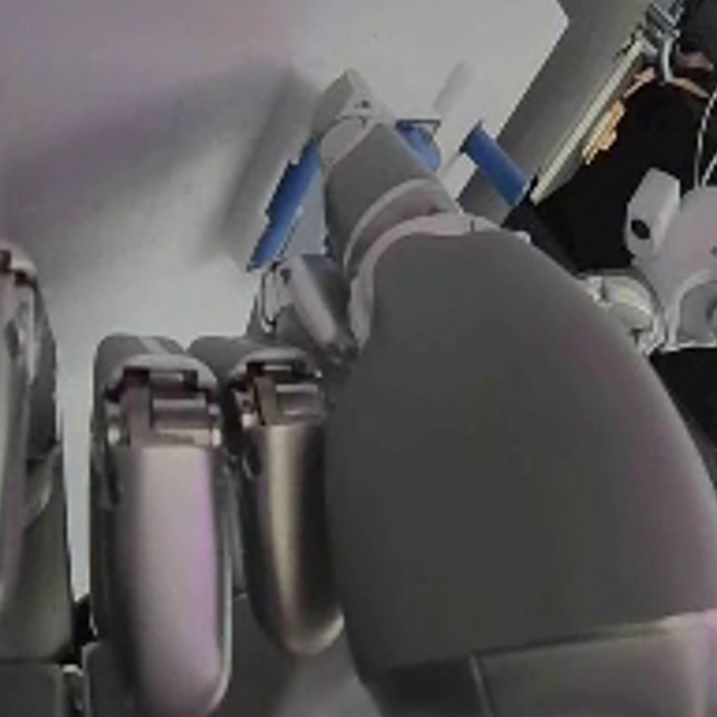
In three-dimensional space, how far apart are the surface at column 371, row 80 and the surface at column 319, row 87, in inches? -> 1.1 inches.
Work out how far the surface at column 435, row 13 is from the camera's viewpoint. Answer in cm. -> 16.2 centimetres.
